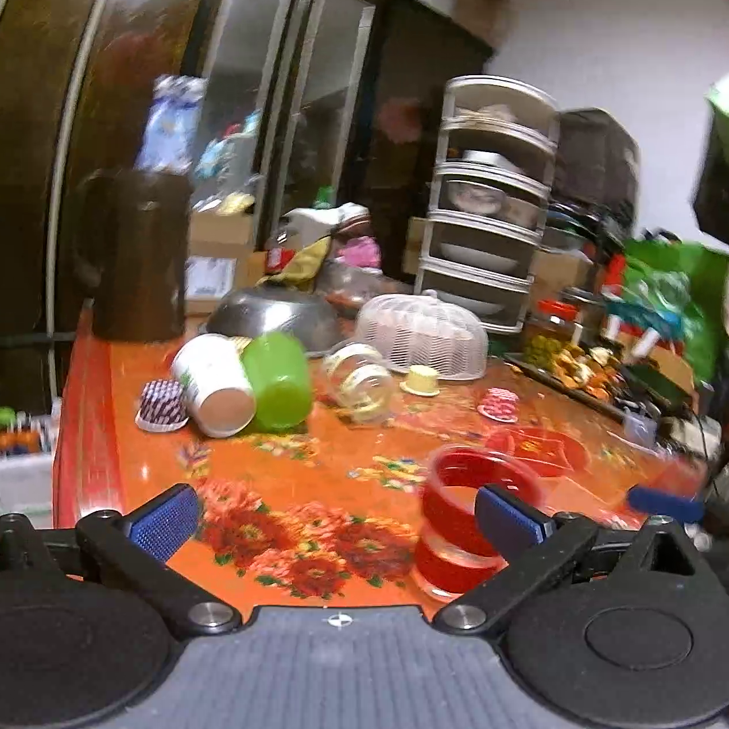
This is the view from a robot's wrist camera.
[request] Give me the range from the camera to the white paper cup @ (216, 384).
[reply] Estimated at 34.0 centimetres.
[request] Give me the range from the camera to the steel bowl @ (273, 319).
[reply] Estimated at 61.4 centimetres.
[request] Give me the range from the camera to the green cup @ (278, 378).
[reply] Estimated at 37.1 centimetres.
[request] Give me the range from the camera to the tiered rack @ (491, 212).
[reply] Estimated at 69.9 centimetres.
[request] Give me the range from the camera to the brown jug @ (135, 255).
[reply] Estimated at 52.7 centimetres.
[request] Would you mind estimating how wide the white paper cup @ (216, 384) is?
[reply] I'd put it at 5.8 centimetres.
